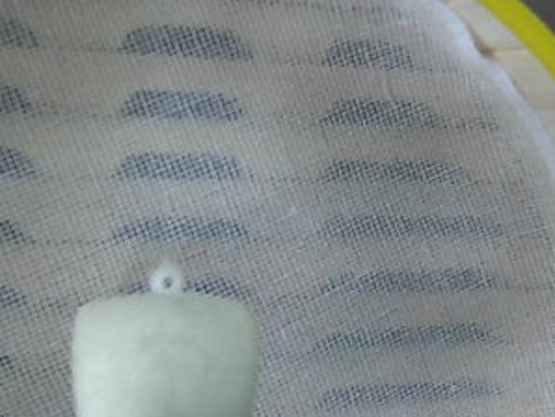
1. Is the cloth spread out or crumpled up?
Spread out
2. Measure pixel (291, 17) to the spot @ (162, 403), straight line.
~0.104 m
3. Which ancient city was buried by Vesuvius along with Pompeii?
Herculaneum was also buried when Vesuvius erupted in AD 79.
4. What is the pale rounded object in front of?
A woven mesh-like cloth
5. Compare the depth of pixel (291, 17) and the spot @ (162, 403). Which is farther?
pixel (291, 17)
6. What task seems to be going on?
Unclear, perhaps handling a cloth
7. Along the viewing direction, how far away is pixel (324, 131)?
~0.217 m
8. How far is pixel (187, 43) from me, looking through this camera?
~0.201 m
